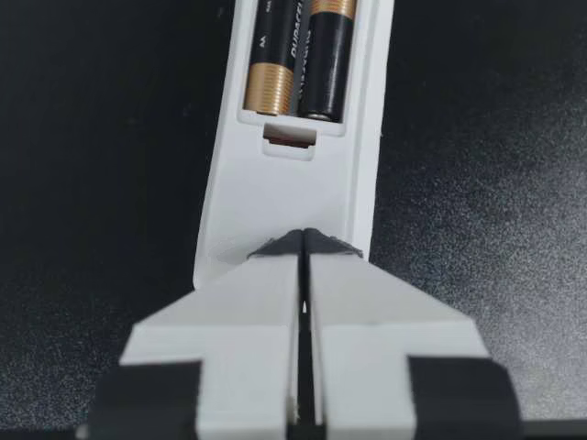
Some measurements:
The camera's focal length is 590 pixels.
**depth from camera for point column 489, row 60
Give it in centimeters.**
About 21.8 centimeters

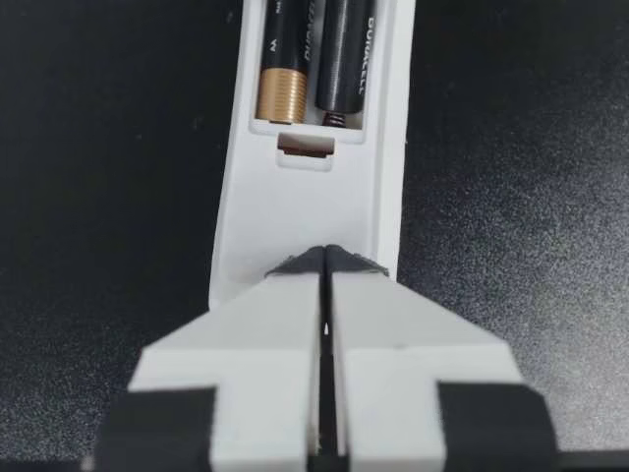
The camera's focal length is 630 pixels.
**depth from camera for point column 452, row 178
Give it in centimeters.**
About 21.2 centimeters

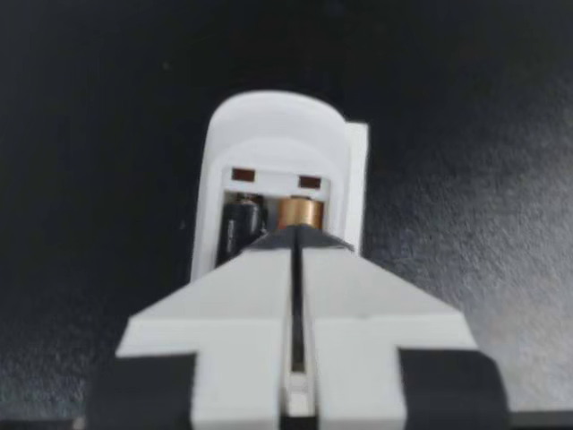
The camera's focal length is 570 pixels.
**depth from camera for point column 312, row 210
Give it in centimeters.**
About 17.0 centimeters

